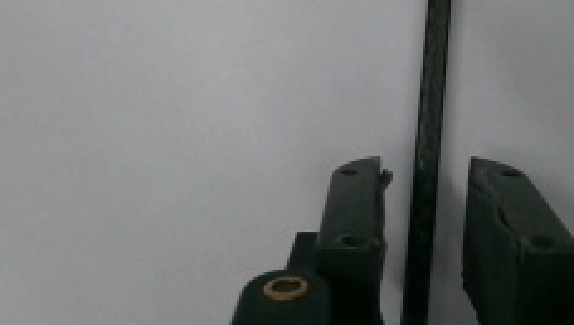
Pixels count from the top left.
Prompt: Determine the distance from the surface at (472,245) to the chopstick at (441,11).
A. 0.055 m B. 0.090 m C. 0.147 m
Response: A. 0.055 m

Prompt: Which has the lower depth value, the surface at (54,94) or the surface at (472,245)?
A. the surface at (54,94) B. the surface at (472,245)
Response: B. the surface at (472,245)

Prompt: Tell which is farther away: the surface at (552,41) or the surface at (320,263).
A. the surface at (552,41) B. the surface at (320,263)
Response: A. the surface at (552,41)

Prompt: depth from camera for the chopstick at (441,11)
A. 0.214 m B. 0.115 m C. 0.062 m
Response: B. 0.115 m

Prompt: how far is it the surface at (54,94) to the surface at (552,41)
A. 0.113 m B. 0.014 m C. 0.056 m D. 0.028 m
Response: A. 0.113 m

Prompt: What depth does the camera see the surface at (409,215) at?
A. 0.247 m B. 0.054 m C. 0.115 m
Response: C. 0.115 m

